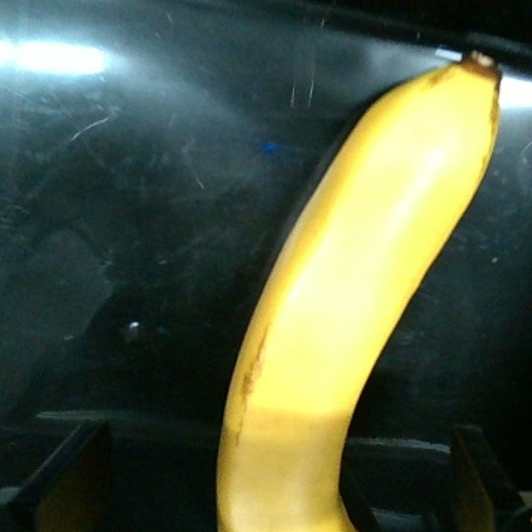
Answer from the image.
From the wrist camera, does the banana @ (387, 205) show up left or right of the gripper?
Right
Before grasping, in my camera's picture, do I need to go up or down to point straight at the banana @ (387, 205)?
Up
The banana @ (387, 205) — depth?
142 millimeters
